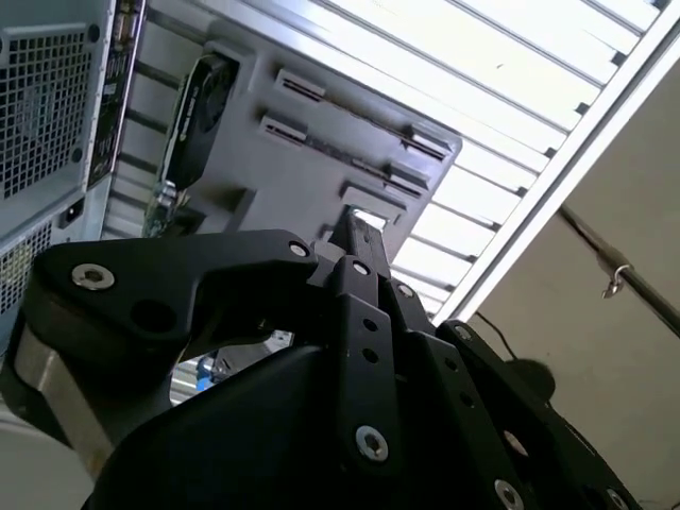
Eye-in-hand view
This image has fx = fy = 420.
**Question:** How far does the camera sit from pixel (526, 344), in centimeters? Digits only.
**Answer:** 157.3

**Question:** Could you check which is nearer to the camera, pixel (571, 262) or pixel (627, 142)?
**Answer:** pixel (627, 142)

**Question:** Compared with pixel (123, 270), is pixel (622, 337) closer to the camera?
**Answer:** No.

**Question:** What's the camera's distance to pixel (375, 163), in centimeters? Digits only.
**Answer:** 35.6

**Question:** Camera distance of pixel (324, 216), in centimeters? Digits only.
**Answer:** 38.2

